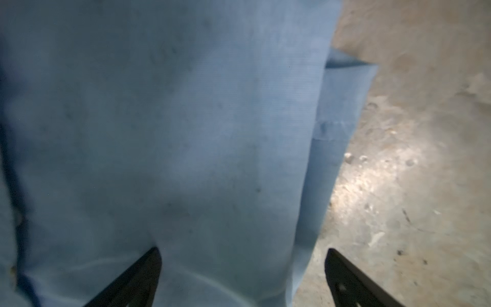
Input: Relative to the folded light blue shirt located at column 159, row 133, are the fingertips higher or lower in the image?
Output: lower
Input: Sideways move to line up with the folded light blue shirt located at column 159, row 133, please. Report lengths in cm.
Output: left: 3.7 centimetres
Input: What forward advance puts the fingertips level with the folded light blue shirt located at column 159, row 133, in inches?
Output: 0.6 inches
